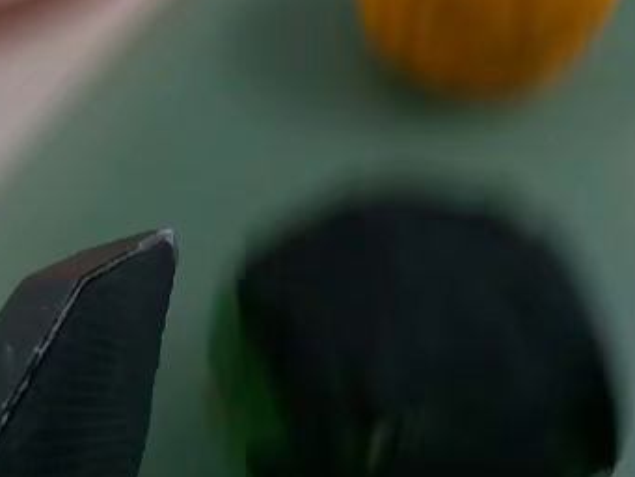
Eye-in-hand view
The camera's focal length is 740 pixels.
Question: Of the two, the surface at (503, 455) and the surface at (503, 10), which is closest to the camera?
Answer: the surface at (503, 455)

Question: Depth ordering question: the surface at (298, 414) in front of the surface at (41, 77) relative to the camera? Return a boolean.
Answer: true

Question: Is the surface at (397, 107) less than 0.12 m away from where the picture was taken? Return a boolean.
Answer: false

